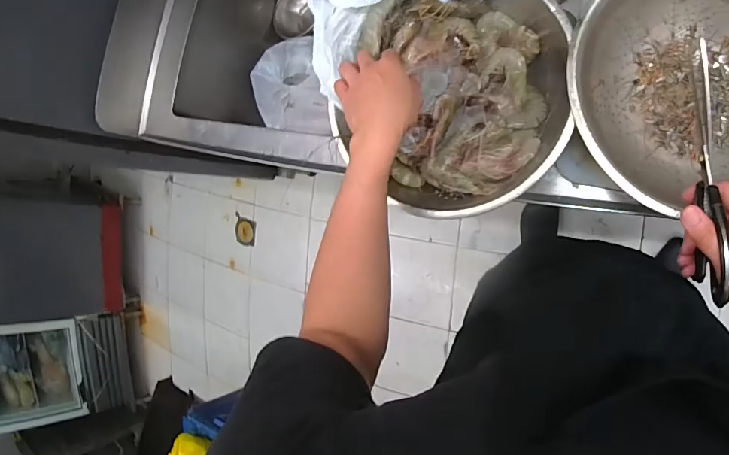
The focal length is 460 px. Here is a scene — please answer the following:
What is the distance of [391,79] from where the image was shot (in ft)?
1.629

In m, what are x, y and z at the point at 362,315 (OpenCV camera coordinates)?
(-0.005, 0.086, 0.456)

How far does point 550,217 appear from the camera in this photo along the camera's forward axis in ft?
4.450

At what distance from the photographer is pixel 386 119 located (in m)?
0.481

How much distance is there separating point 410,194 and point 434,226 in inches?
38.93

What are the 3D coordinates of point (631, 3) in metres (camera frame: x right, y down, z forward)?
(0.328, -0.281, 0.462)

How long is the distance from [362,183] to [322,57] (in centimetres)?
21.6

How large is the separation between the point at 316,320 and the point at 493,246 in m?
1.131

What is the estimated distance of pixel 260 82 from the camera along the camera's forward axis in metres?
1.101

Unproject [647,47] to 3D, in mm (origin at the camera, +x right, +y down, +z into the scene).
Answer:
(372, -236, 498)

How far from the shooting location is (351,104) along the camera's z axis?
0.532m

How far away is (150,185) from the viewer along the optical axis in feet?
7.827

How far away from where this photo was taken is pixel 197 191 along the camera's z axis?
2.157 meters

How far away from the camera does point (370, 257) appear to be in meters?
0.482

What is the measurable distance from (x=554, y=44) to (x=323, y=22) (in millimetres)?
314

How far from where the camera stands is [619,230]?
49.76 inches
